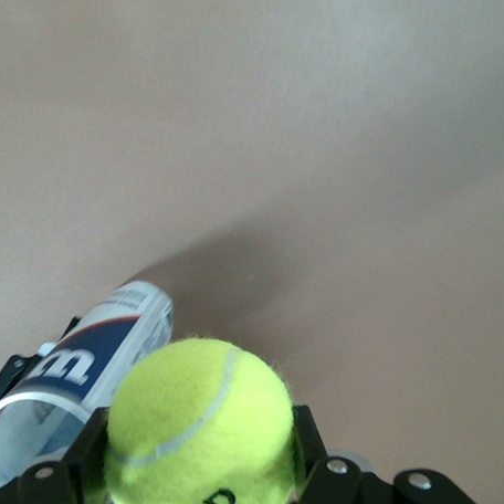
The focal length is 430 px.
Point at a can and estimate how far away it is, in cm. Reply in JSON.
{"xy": [30, 428], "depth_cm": 27.1}
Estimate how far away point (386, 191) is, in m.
0.392
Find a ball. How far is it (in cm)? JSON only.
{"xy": [199, 459], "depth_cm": 11.6}
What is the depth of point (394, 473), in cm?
46.6
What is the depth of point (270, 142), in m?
0.384
